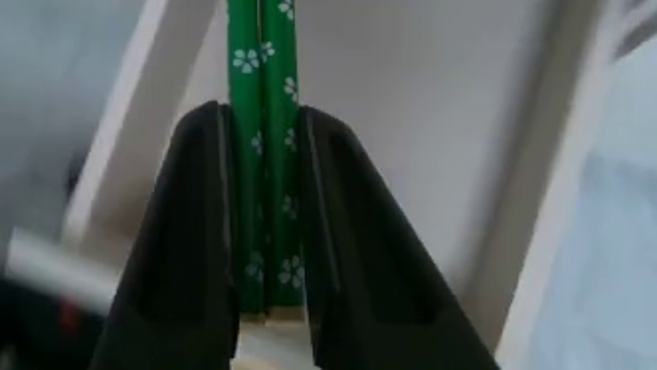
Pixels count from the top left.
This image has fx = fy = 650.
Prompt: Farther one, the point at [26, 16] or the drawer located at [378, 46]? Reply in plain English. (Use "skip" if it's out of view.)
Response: I think the point at [26, 16].

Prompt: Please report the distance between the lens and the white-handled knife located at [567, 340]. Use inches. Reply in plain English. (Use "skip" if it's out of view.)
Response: skip

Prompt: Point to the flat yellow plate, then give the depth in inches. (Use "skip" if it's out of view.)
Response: skip

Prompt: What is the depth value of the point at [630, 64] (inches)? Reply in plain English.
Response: It's 25.9 inches away.

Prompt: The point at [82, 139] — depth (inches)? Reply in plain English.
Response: It's roughly 38.2 inches from the lens.

